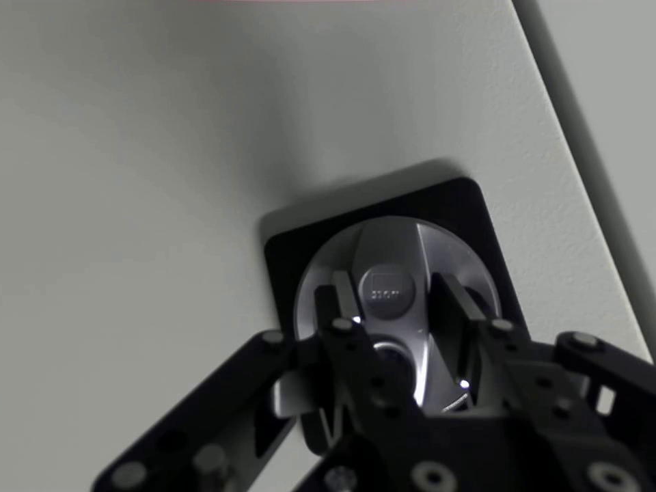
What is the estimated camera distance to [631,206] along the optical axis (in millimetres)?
176

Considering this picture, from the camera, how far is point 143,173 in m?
0.222

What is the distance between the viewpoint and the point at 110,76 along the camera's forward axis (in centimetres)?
23.4

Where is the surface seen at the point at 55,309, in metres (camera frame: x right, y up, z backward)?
(-0.136, -0.031, -0.225)

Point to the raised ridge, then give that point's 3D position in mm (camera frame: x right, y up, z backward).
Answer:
(404, 324), at (27, -28, -172)

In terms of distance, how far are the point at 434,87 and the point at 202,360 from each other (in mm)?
151

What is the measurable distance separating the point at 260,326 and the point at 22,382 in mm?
130

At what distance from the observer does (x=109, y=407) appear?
0.210 m

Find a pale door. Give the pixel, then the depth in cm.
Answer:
(76, 240), 22.7 cm

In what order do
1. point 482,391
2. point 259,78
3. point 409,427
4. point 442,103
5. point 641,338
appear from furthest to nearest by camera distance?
point 259,78
point 442,103
point 641,338
point 482,391
point 409,427

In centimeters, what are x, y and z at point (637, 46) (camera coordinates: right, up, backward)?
(11.4, 7.4, -18.0)

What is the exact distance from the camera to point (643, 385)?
105 millimetres

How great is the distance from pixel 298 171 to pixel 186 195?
0.055 meters

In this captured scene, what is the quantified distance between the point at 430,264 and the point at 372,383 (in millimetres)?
86

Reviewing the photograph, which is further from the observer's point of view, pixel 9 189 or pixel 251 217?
pixel 9 189

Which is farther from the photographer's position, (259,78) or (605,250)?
(259,78)

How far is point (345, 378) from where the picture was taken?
0.329 ft

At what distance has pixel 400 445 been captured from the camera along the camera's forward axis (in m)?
0.078

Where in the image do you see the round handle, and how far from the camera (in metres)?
(390, 253), 0.177 metres

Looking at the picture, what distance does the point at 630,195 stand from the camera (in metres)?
0.176
